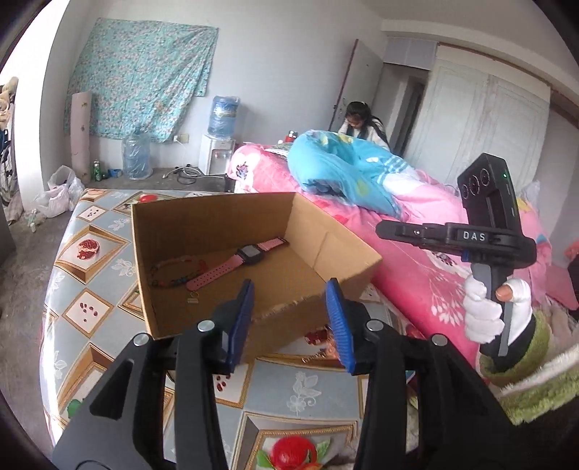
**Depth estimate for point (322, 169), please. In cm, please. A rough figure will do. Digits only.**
59

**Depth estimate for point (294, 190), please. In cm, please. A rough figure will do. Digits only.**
69

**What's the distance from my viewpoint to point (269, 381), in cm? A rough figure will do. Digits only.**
22

